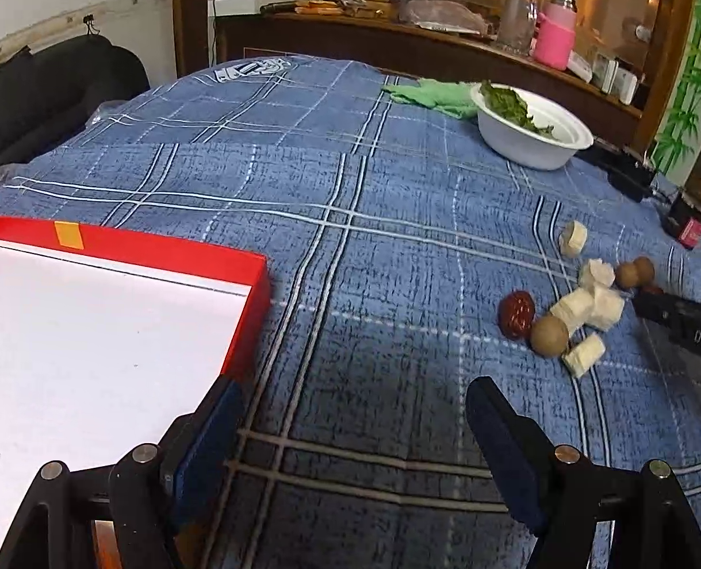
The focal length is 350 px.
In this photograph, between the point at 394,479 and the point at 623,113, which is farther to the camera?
the point at 623,113

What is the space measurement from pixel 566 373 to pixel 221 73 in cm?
56.0

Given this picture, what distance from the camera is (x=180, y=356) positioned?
142 mm

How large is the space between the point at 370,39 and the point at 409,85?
1.048 feet

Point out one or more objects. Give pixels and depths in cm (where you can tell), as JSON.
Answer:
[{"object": "green cloth", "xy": [437, 96], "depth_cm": 42.4}, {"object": "red box", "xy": [253, 284]}]

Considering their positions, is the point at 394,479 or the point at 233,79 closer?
the point at 394,479

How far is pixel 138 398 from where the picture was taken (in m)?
0.12

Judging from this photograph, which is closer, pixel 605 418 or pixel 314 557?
pixel 314 557

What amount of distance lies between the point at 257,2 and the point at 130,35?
2.229ft

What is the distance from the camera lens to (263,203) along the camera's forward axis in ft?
0.76

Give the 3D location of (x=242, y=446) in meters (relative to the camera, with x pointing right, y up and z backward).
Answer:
(-0.042, -0.063, -0.122)

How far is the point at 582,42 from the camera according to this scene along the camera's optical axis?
1.22 meters

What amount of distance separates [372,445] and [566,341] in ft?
0.36

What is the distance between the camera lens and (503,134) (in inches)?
12.26

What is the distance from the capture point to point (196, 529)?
96 millimetres

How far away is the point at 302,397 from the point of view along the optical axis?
0.14 metres

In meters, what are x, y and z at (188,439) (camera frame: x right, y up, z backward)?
(-0.040, -0.038, -0.075)

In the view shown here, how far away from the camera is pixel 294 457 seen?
0.400 ft
